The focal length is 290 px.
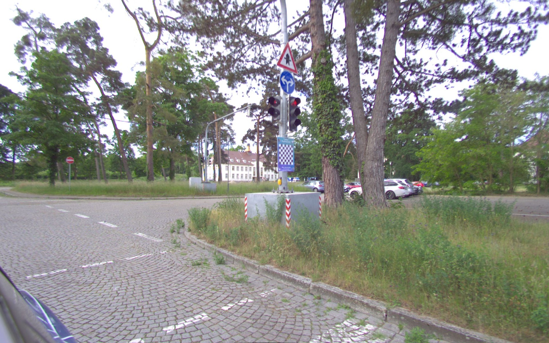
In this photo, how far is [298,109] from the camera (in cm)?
712

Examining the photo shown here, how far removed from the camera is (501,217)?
274 inches

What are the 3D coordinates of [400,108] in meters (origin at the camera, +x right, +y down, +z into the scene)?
(5.94, -2.75, 13.02)

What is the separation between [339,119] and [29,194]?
31.7 metres

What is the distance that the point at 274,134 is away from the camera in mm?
39948

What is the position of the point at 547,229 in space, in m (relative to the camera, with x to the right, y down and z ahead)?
(6.35, 1.31, 6.53)

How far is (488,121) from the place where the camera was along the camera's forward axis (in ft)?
77.9

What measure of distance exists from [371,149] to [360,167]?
713mm

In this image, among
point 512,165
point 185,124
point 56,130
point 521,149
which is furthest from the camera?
point 185,124

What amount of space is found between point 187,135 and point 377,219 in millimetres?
33769

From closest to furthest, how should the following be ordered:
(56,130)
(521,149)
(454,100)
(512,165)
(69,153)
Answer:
(454,100)
(521,149)
(512,165)
(56,130)
(69,153)

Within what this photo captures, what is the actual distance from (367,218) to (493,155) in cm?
2309

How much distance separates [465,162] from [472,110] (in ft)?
14.4

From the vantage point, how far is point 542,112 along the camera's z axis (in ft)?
79.7

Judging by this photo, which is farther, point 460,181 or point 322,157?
point 460,181

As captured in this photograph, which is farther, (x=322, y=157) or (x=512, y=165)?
(x=512, y=165)

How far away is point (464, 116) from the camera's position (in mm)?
24982

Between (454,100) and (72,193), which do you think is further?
(72,193)

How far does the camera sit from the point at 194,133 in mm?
36573

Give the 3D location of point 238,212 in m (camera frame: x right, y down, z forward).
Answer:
(-0.93, 1.18, 8.24)

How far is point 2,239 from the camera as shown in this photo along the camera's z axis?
691 centimetres

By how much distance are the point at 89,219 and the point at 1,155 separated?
95.3m

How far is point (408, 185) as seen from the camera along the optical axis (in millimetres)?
23056
